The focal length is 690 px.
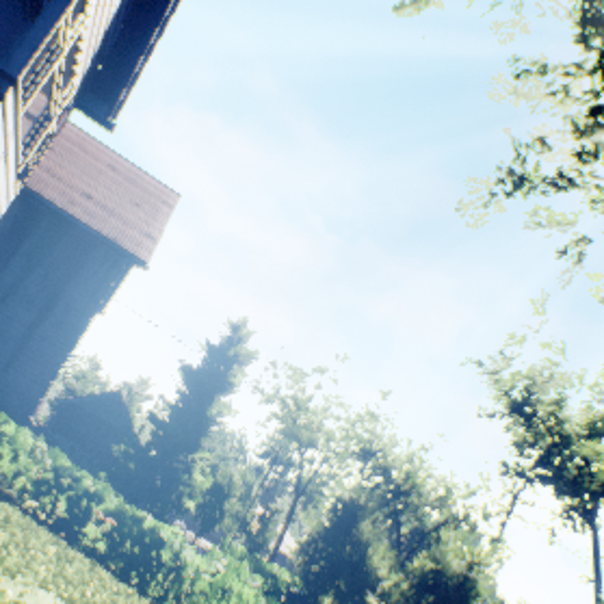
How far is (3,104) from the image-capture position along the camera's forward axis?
276 inches

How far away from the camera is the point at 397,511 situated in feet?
163

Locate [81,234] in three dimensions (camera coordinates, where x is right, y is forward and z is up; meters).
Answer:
(-6.52, 19.71, 1.95)

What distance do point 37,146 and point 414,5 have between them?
25.8ft

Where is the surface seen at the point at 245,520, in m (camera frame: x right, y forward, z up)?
(-5.40, 62.79, -20.21)

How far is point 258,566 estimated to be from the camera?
64.4m

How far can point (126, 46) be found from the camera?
1132 cm

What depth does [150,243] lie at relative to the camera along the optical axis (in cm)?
2132

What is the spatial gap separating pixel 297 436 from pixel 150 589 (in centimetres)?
5388

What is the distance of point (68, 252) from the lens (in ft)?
64.0

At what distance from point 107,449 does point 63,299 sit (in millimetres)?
29075

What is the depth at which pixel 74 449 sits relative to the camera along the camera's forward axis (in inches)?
1656

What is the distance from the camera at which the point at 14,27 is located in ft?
37.6

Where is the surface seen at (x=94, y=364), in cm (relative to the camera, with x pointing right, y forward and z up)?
(-2247, 7177, -677)

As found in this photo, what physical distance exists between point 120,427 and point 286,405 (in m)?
29.9

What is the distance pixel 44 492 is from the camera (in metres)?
14.7
